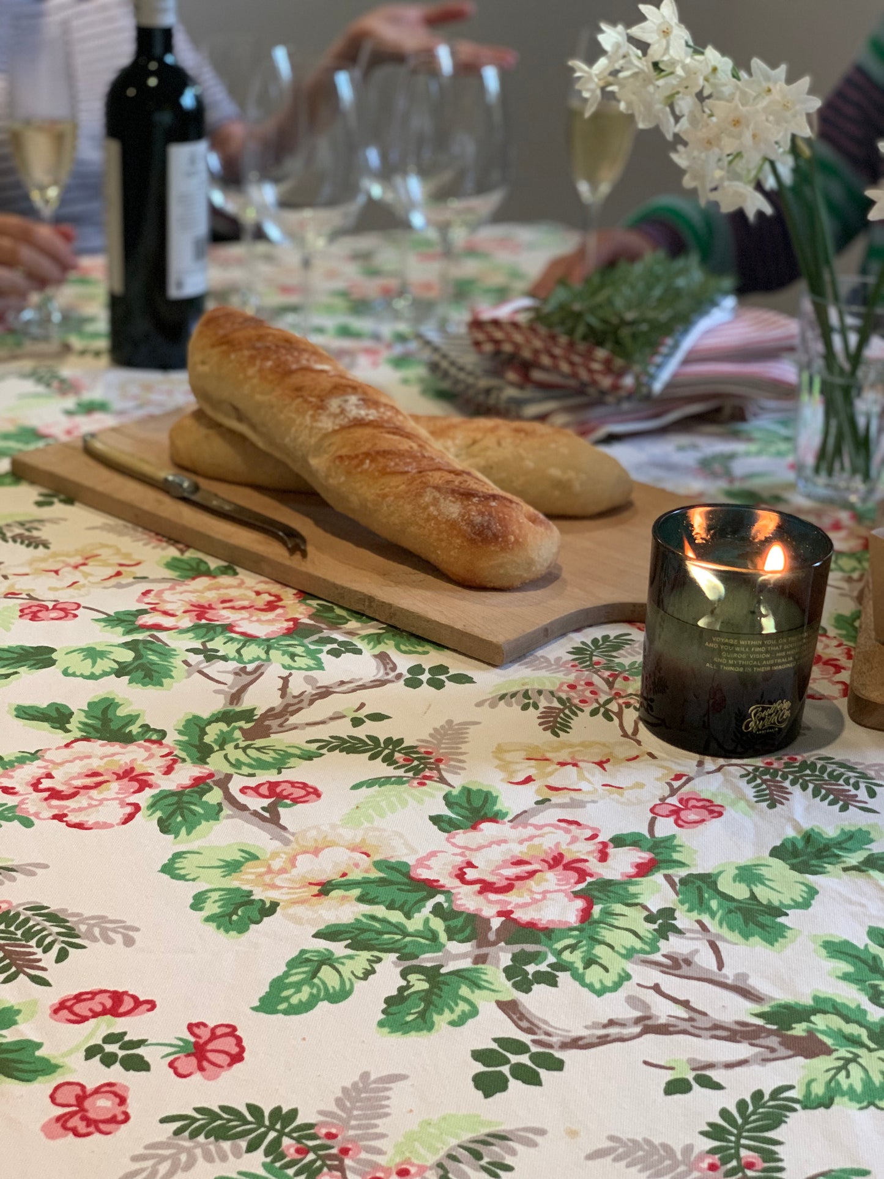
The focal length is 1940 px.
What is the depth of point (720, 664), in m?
0.919
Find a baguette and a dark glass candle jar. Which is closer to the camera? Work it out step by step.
Baguette: pixel (465, 441), depth ~ 113.8 cm
Dark glass candle jar: pixel (732, 628), depth ~ 92.3 cm
Comparison: 92.3 < 113.8
Answer: dark glass candle jar
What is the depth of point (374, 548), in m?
1.088
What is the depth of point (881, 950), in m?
0.831
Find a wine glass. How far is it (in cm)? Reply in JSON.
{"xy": [41, 131], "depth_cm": 138.3}
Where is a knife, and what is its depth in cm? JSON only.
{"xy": [191, 493], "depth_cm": 112.6}
